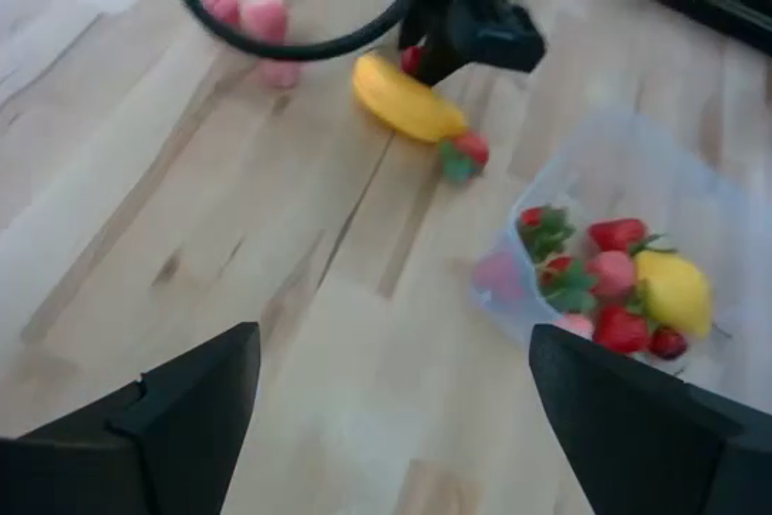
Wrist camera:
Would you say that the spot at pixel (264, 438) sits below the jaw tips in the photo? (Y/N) Y.
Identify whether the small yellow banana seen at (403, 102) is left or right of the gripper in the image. Right.
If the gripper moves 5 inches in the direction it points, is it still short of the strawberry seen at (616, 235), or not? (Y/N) Y.
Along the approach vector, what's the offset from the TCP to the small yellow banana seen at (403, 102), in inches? 9.8 inches.
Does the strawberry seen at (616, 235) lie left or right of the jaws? Right.
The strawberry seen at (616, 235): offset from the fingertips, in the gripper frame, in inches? Right: 6.5 inches, then down: 1.3 inches, then forward: 8.0 inches.
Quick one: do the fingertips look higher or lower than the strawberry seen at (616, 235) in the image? Lower.
